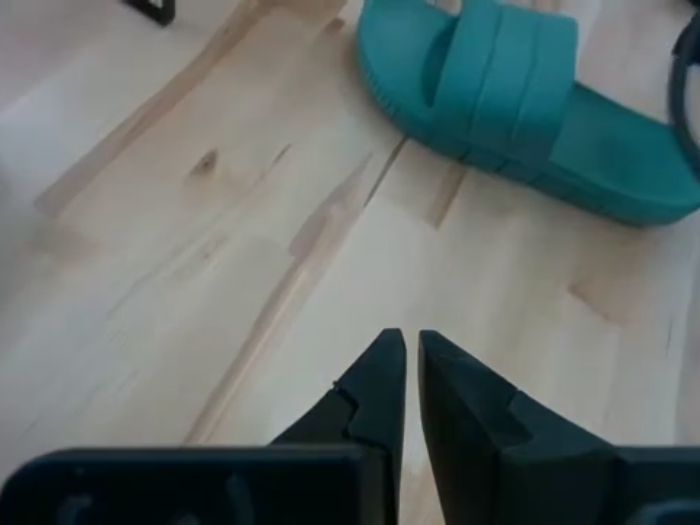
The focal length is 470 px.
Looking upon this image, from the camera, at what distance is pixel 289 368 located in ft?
0.74

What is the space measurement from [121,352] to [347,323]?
10.5 centimetres

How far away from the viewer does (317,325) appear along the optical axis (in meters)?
0.24

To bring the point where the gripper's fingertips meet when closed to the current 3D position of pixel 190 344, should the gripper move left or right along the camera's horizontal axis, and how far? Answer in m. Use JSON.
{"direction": "left", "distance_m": 0.087}

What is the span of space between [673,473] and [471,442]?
0.03 m

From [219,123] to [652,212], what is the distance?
11.35 inches

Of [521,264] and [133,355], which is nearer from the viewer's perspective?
[133,355]

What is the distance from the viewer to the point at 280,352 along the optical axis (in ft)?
0.75

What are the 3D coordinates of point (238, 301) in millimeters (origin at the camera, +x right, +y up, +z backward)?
(-54, -19, -233)

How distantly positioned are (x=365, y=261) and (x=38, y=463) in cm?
22.9

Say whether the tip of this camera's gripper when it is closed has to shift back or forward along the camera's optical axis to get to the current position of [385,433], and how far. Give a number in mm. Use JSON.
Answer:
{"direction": "back", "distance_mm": 47}

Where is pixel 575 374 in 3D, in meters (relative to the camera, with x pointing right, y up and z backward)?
(0.134, -0.067, -0.275)

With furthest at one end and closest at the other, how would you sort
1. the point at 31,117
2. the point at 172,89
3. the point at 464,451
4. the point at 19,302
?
the point at 172,89 > the point at 31,117 > the point at 19,302 > the point at 464,451

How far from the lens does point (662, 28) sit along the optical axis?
19.24 inches

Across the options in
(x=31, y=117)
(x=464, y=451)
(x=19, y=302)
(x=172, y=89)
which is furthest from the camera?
(x=172, y=89)

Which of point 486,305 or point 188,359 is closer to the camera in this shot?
point 188,359

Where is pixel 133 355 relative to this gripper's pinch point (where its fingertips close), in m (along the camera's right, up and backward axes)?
(-0.109, -0.020, -0.100)

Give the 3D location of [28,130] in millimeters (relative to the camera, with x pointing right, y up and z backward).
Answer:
(-157, 65, -236)

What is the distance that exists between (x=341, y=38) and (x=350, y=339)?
0.697 feet

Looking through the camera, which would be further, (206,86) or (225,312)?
(206,86)

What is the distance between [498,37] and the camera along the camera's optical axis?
272 mm

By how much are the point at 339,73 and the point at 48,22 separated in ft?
0.54

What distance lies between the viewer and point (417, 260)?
0.897ft

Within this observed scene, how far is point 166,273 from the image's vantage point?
0.747ft

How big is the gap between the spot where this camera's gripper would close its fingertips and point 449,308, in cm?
16.4

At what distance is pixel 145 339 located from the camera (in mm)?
213

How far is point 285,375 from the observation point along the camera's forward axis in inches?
8.85
